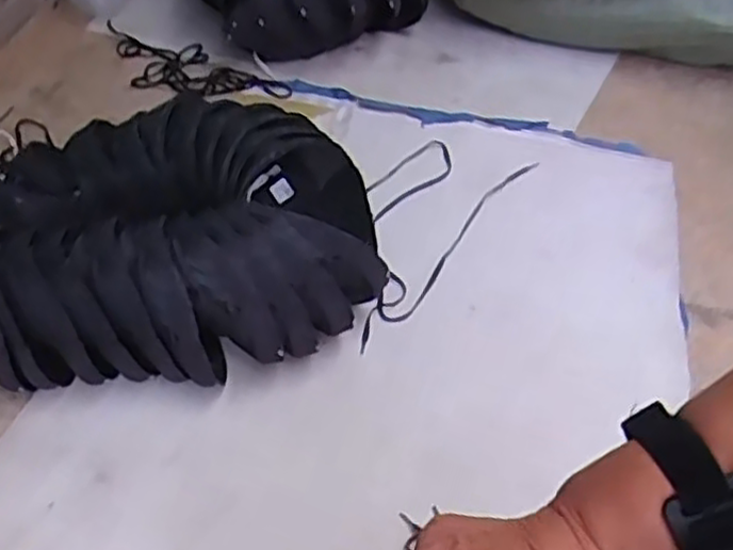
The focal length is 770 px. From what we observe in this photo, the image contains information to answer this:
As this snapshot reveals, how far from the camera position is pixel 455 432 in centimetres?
100.2

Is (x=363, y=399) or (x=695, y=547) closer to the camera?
(x=695, y=547)

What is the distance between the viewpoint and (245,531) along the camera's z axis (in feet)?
2.83

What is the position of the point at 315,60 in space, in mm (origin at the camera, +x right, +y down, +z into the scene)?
(-103, -436, 1556)

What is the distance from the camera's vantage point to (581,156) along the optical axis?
1364mm

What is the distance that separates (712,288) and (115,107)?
1.10 m

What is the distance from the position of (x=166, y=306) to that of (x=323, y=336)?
20.3cm

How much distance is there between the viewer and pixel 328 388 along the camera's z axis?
1.00 meters

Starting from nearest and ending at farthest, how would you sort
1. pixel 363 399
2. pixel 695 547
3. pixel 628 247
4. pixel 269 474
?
pixel 695 547
pixel 269 474
pixel 363 399
pixel 628 247

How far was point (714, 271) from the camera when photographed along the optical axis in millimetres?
1188

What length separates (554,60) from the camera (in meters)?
1.74

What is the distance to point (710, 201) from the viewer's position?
4.255ft

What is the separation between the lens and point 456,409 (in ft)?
3.35

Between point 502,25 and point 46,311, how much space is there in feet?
4.16

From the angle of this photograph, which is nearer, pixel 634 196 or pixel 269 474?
pixel 269 474

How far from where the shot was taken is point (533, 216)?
119.2cm

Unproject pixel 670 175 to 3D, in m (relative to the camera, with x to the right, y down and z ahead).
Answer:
(0.524, -0.172, 1.353)

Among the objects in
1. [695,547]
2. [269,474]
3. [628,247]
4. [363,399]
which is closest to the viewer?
[695,547]

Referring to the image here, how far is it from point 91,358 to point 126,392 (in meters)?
0.06

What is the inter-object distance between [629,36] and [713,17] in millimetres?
195

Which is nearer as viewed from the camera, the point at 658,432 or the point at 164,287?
the point at 658,432

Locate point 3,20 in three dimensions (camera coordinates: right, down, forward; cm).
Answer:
(-75.9, -53.2, 157.1)

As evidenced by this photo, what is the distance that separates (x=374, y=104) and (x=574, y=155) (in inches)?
15.06
